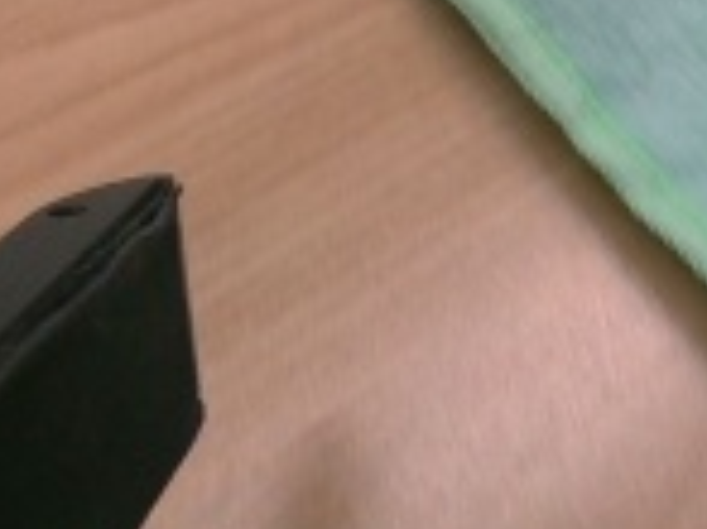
How far is the hem near [579, 108] from me, looking through this camera, in cm?
14.4

What depth does the camera see the point at [290, 492] at, in cm?
12.9

How far is the hem near [579, 108] located from the point at [391, 214], in cm?
3.0

At what distance from the camera does the point at [257, 319] appear, in cm?
14.0

How far is the point at [343, 161] from where the picture was taken, in cm?
14.7

Would you say the point at [391, 214] lies more than 6 centimetres from where the camera is?
Yes

